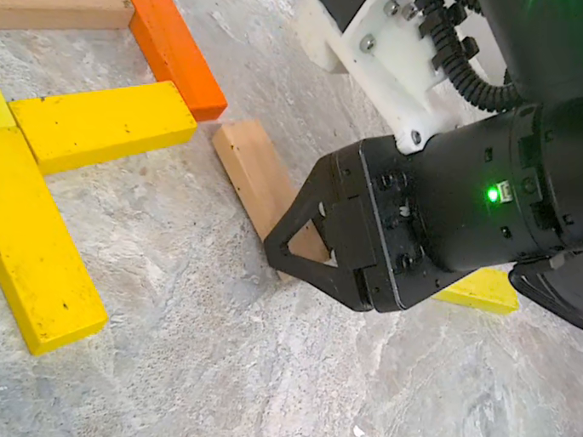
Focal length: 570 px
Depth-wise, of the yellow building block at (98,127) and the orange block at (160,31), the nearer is the yellow building block.
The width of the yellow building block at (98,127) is 3cm.
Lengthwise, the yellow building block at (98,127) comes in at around 8cm.
